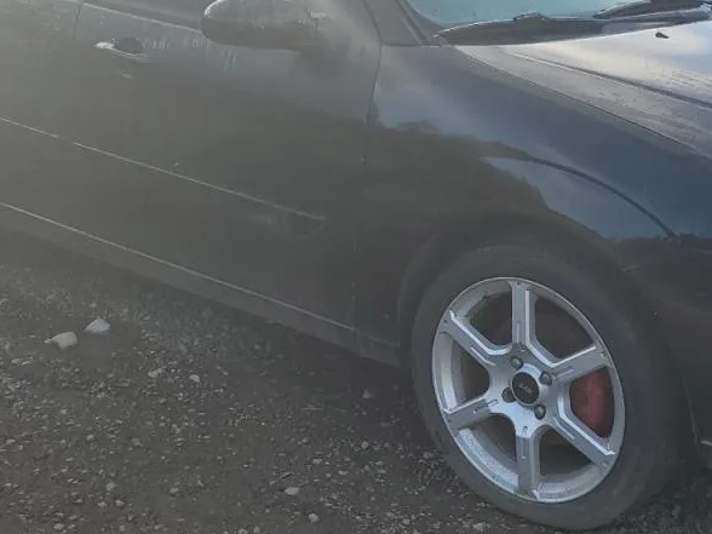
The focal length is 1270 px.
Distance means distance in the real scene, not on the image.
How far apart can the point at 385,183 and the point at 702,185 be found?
2.77 feet

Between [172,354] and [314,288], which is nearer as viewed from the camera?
[314,288]

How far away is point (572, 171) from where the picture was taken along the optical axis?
283 centimetres

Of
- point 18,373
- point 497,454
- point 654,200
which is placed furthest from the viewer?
point 18,373

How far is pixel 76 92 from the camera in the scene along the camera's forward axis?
3.99 metres

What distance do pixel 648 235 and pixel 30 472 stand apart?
1.75m

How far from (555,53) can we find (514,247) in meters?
0.56

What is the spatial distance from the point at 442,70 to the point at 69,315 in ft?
6.34

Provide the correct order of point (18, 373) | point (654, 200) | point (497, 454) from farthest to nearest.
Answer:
point (18, 373) > point (497, 454) > point (654, 200)

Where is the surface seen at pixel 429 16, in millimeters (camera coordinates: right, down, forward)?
(191, -655, 3273)

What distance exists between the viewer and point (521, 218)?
2.95 meters

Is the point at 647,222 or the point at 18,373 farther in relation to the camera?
the point at 18,373

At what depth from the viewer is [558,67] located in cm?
308

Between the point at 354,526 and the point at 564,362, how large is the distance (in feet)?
2.16

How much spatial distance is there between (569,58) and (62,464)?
171 cm

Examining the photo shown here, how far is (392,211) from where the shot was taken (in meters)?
3.19

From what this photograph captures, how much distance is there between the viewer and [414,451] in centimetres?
350

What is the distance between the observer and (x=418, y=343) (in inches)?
127

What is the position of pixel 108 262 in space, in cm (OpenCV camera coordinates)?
(-79, -2, 413)

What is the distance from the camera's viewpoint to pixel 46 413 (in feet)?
12.4

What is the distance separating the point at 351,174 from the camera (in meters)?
3.26

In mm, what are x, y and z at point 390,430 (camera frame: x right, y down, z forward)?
(100, 457, 3621)
